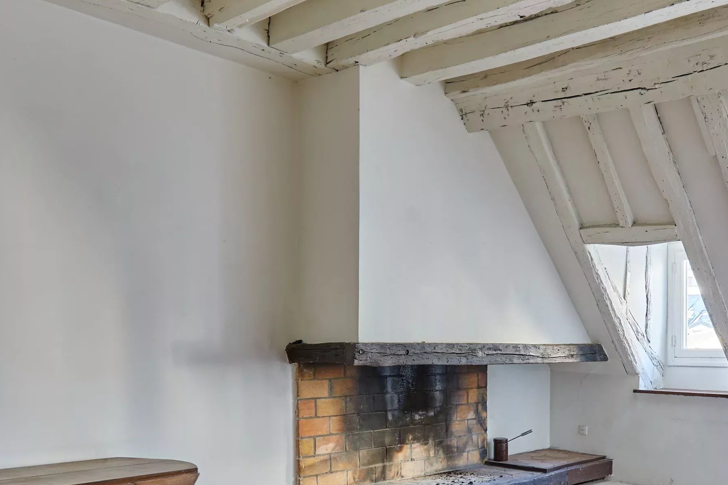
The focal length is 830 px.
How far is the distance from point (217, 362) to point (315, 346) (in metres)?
0.47

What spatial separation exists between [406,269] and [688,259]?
160 cm

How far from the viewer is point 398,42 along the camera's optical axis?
3.88m

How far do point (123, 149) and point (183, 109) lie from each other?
37 centimetres

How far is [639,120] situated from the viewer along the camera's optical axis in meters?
4.01

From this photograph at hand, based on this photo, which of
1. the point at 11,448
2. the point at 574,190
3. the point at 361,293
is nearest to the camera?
the point at 11,448

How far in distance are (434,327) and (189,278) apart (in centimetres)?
125

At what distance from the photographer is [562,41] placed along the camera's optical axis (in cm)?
365

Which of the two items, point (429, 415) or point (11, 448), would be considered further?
point (429, 415)

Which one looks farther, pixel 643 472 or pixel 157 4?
pixel 643 472

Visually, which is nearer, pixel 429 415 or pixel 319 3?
pixel 319 3

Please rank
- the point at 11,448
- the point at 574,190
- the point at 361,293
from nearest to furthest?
the point at 11,448 < the point at 361,293 < the point at 574,190

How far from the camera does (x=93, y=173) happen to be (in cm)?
374

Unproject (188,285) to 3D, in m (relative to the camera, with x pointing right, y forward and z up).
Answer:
(-0.79, 3.98, -0.21)

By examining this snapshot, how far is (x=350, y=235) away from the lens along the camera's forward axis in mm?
4086

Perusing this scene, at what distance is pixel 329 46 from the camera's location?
4242mm

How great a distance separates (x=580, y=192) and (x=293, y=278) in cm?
172

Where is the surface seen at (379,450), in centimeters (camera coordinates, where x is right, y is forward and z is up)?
(9, 456, -116)

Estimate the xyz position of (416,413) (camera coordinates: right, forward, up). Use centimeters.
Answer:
(31, 478, -100)

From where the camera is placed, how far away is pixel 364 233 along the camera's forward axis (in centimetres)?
408

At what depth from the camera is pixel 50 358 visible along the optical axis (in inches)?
139

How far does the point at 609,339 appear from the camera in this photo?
17.1ft

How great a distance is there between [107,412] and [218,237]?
963mm
